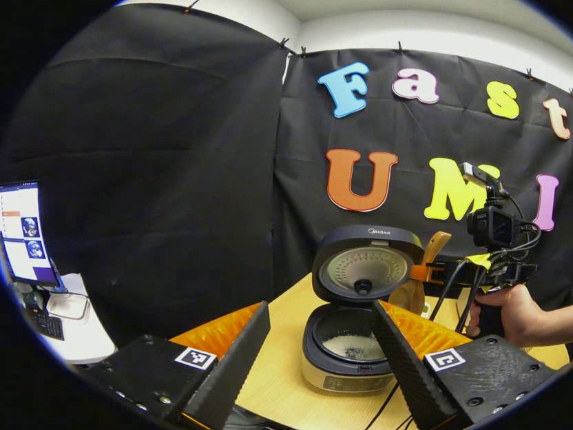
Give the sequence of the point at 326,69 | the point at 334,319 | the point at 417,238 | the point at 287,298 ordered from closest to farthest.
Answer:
the point at 417,238 < the point at 334,319 < the point at 287,298 < the point at 326,69

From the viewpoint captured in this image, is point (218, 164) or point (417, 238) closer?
point (417, 238)

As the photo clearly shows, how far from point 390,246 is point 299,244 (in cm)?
74.3

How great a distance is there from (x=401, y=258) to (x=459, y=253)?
63.0 centimetres

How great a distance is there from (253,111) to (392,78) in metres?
0.678

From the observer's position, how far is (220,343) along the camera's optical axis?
0.093 m

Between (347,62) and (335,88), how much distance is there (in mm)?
203

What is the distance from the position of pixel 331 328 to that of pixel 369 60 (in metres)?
1.268

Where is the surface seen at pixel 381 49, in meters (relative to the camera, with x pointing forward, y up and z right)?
(0.735, 0.971, 0.423)

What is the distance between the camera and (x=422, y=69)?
66.8 cm

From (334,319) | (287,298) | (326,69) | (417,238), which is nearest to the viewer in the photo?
(417,238)

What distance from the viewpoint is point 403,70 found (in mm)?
713

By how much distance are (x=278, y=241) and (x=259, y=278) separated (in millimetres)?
233

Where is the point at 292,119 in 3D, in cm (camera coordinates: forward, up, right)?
(97.6, 52.2, 1.1)

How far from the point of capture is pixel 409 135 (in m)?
0.777

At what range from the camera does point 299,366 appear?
0.394 m

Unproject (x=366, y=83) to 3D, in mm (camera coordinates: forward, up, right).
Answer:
(820, 713, 344)

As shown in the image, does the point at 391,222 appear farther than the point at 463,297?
Yes

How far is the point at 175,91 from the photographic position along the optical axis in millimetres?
600

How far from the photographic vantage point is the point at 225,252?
92.2cm

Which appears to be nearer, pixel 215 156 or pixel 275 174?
pixel 215 156

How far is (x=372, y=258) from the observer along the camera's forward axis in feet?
1.224

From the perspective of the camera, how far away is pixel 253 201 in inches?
38.73
